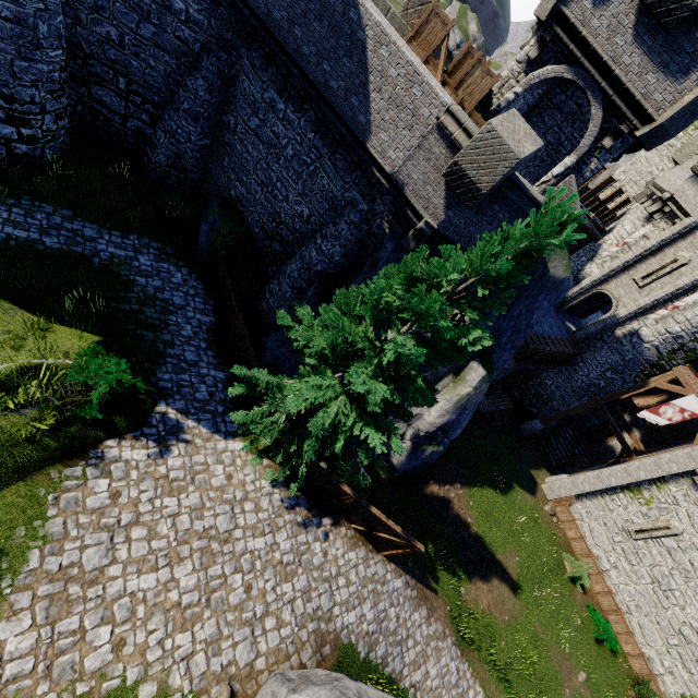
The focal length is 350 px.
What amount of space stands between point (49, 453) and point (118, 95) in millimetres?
14975

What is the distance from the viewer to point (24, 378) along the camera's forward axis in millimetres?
7484

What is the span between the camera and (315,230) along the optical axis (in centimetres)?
1468

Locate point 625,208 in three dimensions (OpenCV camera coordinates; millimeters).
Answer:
(20498, -10390, 25875)

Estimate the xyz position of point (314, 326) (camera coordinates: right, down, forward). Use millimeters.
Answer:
(-1009, -657, 10250)

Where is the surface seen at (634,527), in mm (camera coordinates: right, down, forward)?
(16242, 10155, 19875)

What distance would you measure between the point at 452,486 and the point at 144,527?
14695 mm

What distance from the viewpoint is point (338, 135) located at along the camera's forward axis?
12.2m

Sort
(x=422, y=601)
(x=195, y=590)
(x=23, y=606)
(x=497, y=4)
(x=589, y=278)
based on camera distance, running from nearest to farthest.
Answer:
1. (x=23, y=606)
2. (x=195, y=590)
3. (x=422, y=601)
4. (x=589, y=278)
5. (x=497, y=4)

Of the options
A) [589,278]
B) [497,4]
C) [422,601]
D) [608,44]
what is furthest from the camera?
[497,4]

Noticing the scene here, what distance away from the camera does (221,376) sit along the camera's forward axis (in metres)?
12.3

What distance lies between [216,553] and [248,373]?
14.7ft

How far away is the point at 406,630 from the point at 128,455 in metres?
11.0

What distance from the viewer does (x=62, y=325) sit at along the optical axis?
34.2 ft

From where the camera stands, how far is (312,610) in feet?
31.7

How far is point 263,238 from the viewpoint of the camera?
53.7 feet

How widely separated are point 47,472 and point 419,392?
855cm

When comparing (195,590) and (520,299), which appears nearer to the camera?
(195,590)

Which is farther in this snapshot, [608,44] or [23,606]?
[608,44]

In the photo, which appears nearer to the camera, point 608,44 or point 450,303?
point 450,303

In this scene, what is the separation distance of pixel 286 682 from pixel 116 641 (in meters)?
3.44

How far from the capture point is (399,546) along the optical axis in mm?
12078

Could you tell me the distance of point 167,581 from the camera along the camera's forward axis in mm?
7652
